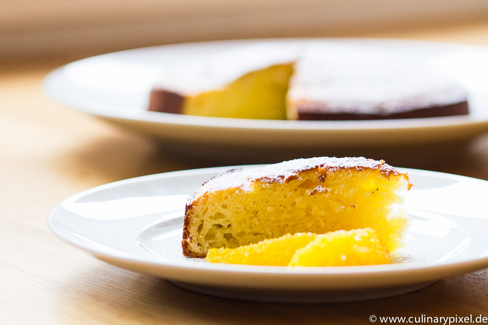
Question: Compute the depth of the slice of cake @ <295, 202> in camera coordinates. Report lengths in centimeters. Just the number.
Answer: 43.5

